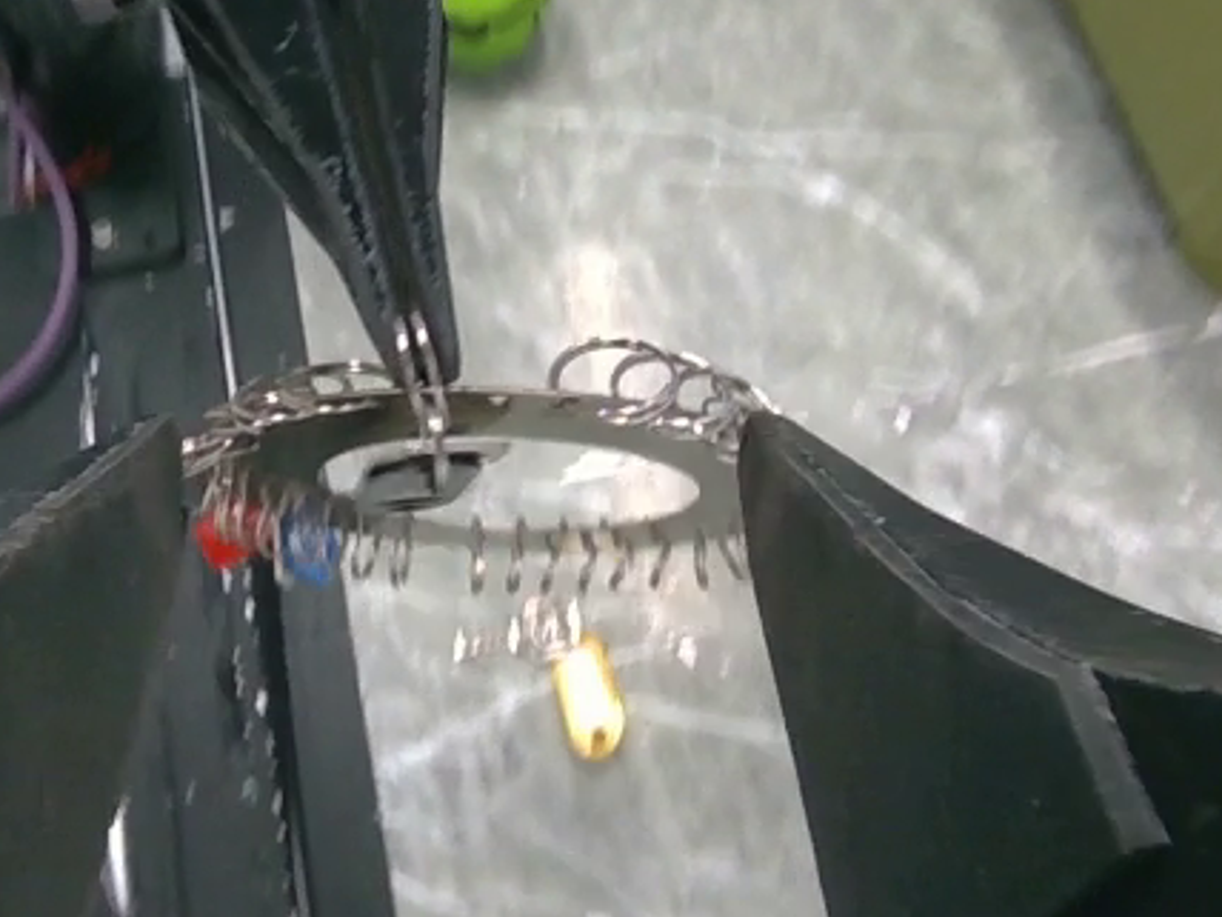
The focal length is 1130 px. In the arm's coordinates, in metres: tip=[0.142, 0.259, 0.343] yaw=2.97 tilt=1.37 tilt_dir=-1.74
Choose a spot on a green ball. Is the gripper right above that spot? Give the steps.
Green ball: at (498, 4)
Going straight down, the gripper lands at: (527, 747)
Gap right in the image ≈ -0.009 m
Gap up in the image ≈ 0.324 m
Image right, in the arm's axes = (cos(yaw), sin(yaw)) = (cos(2.97), sin(2.97)) = (-0.985, 0.171)
Image up, in the arm's axes = (-sin(yaw), cos(yaw)) = (-0.171, -0.985)
Move = gap right × image right + gap up × image up = -0.009 × (-0.985, 0.171) + 0.324 × (-0.171, -0.985) = (-0.047, -0.321) m
New position = tip + move = (0.142, 0.259) + (-0.047, -0.321) = (0.095, -0.062) m
Distance to move = √((-0.047)² + (-0.321)²) = 0.324 m
Lined up (within 0.02 m)? 0.324 ≥ 0.02, so no
